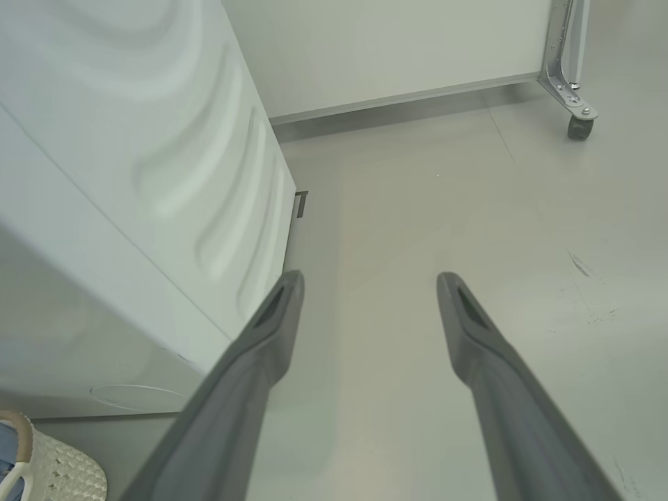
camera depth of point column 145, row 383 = 14.0 in
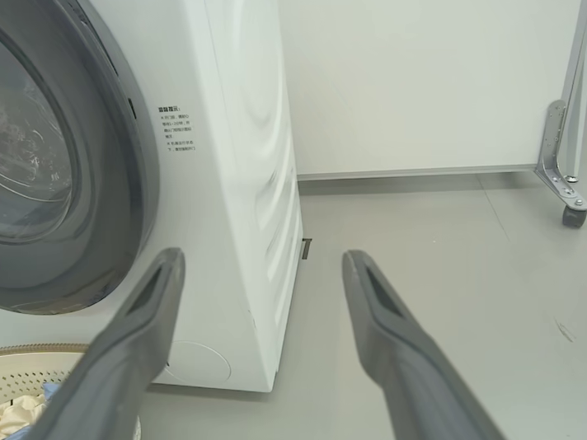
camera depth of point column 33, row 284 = 18.5 in
